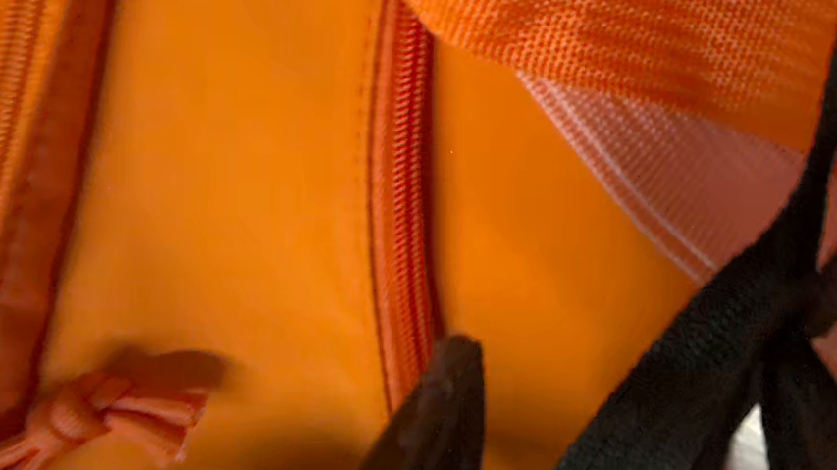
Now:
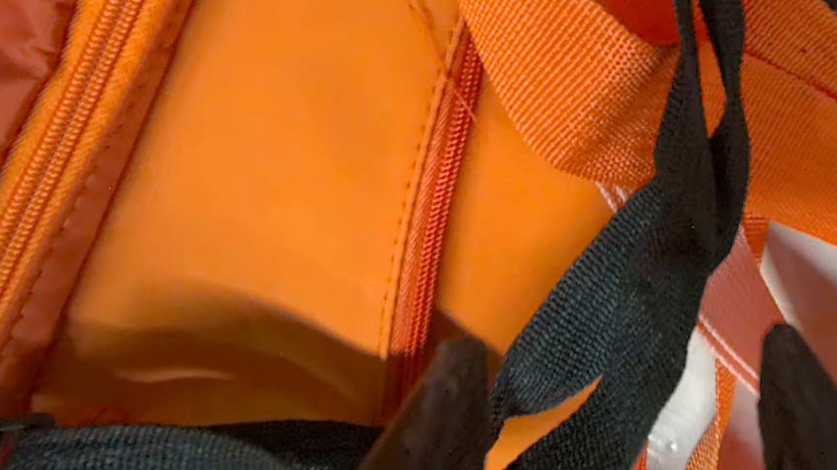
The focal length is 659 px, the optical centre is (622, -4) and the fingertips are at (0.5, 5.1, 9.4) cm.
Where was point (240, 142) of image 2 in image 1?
[202, 74]
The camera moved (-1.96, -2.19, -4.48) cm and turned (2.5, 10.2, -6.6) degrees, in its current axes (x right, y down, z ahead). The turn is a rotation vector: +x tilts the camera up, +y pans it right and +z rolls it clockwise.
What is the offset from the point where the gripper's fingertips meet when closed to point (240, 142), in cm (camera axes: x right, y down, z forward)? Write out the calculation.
Same point in image 1: (202, 74)
Lens distortion: small
Corrected for the turn = (202, 74) rotated by (-2.5, -10.2, 6.6) degrees = (2, 53)
Parallax in x = 2 − 240 = -238 px
Pixels from centre = 2 − 622 = -620 px
Depth = (focal length × move right − pixels from centre × move ahead) ÷ parallax = (659 × (-1.96) − (-620) × (-4.48)) ÷ (-238) = (-1291.64 − 2777.6) ÷ (-238) = -4069.24 ÷ (-238) = 17.1 cm
Right of the camera ≈ -9.9 cm
Down from the camera ≈ 3.5 cm
From the fingertips = (right, down, depth) − fingertips = (-9.9, 3.5, 17.1) − (0.5, 5.1, 9.4) = (-10.4, -1.6, 7.7) cm
Would closing now pinch that exact spot? no
